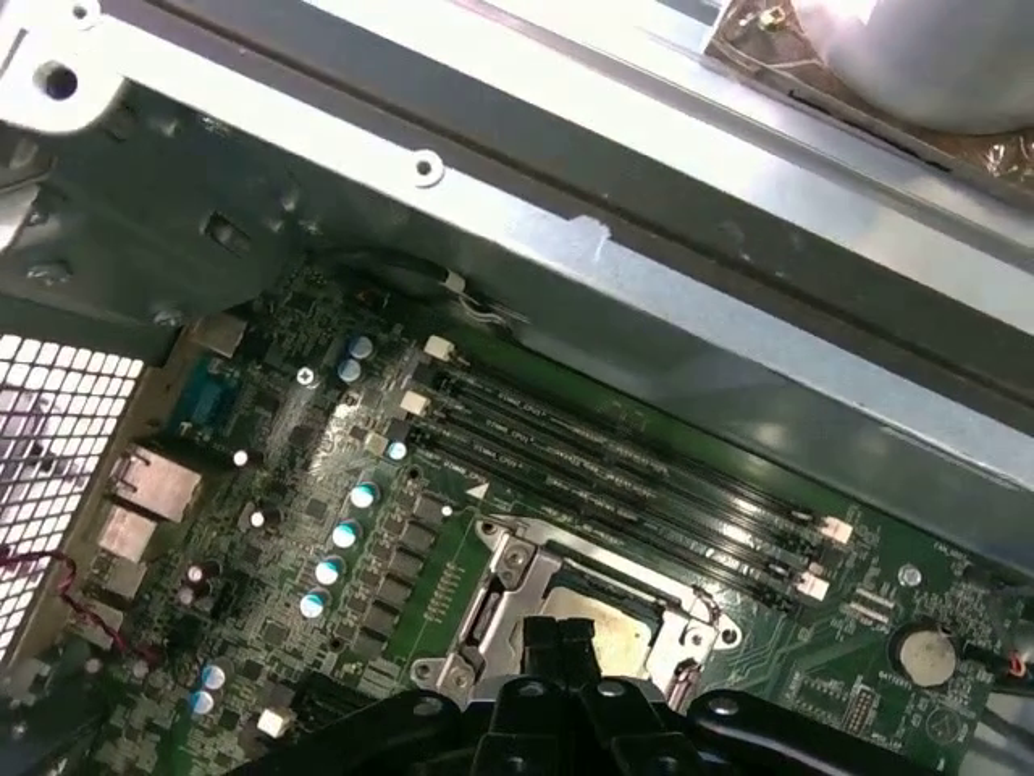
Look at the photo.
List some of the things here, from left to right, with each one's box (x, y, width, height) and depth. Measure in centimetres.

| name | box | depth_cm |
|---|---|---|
| red wire | [0, 546, 150, 114] | 20.1 |
| green motherboard | [94, 267, 922, 509] | 22.9 |
| blue silver capacitor | [187, 690, 28, 26] | 21.5 |
| blue silver capacitor | [200, 661, 28, 31] | 21.6 |
| blue silver capacitor | [299, 590, 31, 29] | 21.7 |
| blue silver capacitor | [315, 556, 29, 31] | 21.8 |
| blue silver capacitor | [331, 522, 29, 28] | 21.9 |
| blue silver capacitor | [336, 357, 26, 28] | 22.2 |
| blue silver capacitor | [347, 335, 28, 26] | 22.3 |
| blue silver capacitor | [349, 480, 29, 29] | 22.0 |
| black memory slot | [418, 420, 370, 159] | 22.9 |
| black memory slot | [443, 399, 366, 180] | 22.8 |
| black memory slot | [448, 375, 371, 192] | 22.9 |

